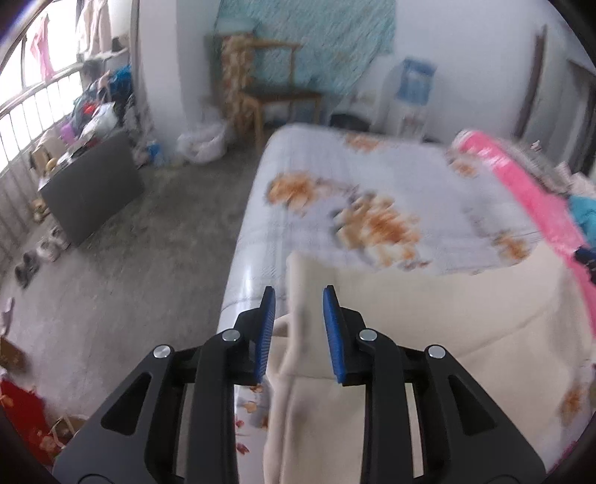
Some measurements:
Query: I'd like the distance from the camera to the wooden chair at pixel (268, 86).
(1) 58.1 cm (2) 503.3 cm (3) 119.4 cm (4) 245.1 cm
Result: (3) 119.4 cm
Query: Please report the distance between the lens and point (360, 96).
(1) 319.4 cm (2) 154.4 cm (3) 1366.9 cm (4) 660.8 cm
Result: (2) 154.4 cm
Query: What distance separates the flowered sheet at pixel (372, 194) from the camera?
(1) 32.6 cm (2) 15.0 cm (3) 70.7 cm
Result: (1) 32.6 cm
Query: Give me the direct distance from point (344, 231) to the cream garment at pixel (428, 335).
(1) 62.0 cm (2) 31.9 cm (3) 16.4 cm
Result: (3) 16.4 cm
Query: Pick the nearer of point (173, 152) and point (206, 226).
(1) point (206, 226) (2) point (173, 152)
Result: (1) point (206, 226)
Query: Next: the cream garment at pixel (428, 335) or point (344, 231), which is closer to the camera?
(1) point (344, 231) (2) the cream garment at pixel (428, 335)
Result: (2) the cream garment at pixel (428, 335)
